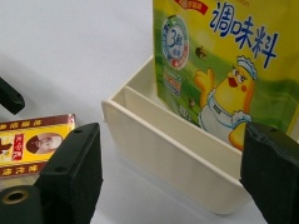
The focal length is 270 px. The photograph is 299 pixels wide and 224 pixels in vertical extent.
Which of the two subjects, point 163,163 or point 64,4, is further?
point 64,4

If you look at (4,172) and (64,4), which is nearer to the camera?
(4,172)

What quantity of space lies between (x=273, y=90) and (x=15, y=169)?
0.206 meters

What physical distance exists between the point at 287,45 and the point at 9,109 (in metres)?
0.248

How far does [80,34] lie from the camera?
0.369 metres

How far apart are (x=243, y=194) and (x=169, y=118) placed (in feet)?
0.275

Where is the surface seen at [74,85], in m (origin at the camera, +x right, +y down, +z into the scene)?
(-0.086, -0.030, 0.315)

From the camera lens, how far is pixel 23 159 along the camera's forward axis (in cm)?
23.3

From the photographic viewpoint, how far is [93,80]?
319 millimetres

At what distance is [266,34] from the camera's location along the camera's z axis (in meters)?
0.142

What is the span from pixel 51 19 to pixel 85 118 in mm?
184

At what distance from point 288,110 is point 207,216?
119mm

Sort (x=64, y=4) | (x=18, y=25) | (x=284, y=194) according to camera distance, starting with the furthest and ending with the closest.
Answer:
1. (x=64, y=4)
2. (x=18, y=25)
3. (x=284, y=194)

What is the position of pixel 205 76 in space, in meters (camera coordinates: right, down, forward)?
(0.040, -0.025, 0.197)

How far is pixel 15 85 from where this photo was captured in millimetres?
314

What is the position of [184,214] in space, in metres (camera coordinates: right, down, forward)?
(0.030, 0.087, 0.228)

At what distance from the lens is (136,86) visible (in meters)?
0.261

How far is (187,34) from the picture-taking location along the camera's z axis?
20.6 centimetres

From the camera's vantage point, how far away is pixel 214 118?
0.203 meters

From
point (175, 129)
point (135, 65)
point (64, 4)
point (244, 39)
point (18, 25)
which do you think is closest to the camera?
point (244, 39)

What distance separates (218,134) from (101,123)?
0.127m

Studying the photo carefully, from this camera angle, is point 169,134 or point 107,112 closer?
point 107,112

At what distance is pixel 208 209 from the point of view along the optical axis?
0.221 metres
